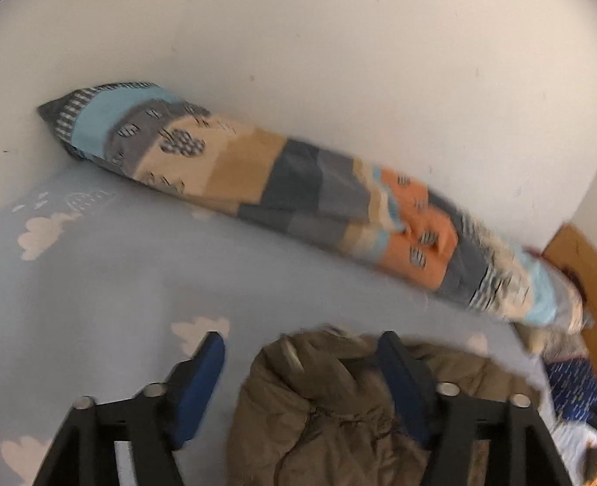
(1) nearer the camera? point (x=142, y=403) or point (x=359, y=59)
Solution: It looks like point (x=142, y=403) is nearer.
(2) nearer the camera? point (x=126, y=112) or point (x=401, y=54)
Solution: It looks like point (x=126, y=112) is nearer.
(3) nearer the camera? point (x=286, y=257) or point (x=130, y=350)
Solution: It looks like point (x=130, y=350) is nearer.
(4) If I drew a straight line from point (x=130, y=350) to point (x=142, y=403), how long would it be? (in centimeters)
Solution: Close to 27 centimeters.
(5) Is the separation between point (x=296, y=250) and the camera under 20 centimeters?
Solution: No.
